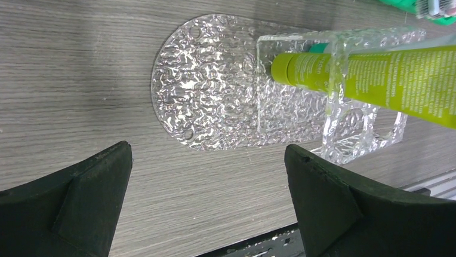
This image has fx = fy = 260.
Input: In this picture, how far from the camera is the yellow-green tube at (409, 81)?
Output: 5.6 inches
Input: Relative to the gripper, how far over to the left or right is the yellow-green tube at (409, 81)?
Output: 4.5 inches to the right
